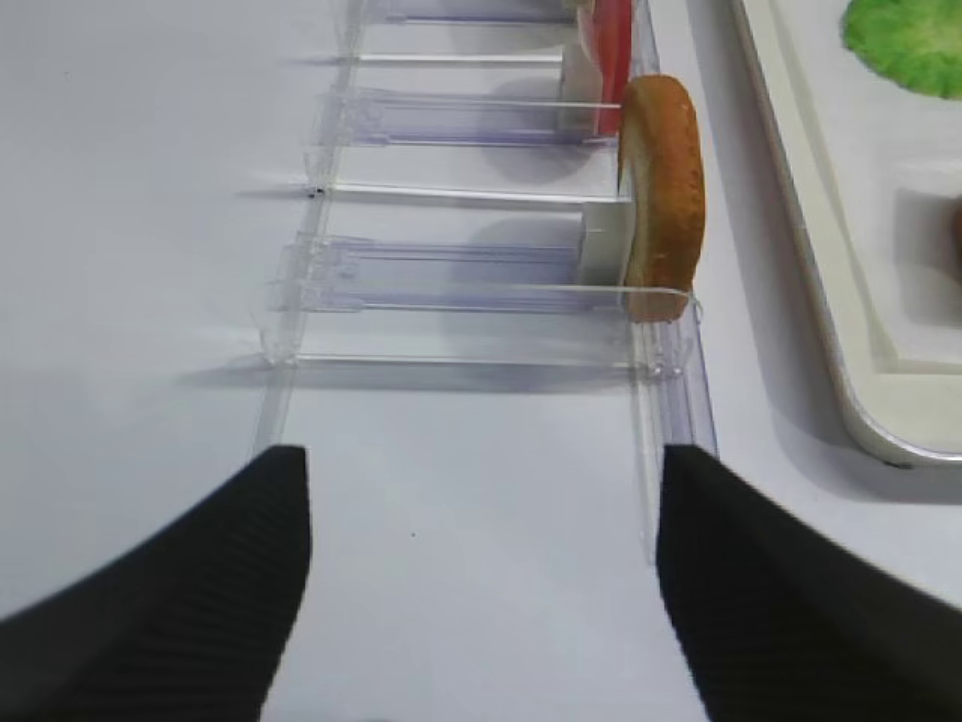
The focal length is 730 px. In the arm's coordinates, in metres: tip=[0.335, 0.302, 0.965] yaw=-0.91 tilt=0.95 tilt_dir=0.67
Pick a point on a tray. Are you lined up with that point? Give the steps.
Tray: at (899, 406)
Spot straight below the gripper: (492, 660)
Gap right in the image ≈ 0.164 m
Gap up in the image ≈ 0.092 m
Image right, in the arm's axes = (cos(yaw), sin(yaw)) = (cos(-0.91), sin(-0.91)) = (0.614, -0.790)
Image up, in the arm's axes = (-sin(yaw), cos(yaw)) = (0.790, 0.614)
Move = gap right * image right + gap up * image up = 0.164 * (0.614, -0.790) + 0.092 * (0.790, 0.614) = (0.173, -0.073) m
Goal = tip + move = (0.335, 0.302) + (0.173, -0.073) = (0.508, 0.229) m
Distance to move = sqrt(0.173^2 + (-0.073)^2) = 0.188 m
Lined up (within 0.02 m)? 0.188 >= 0.02, so no
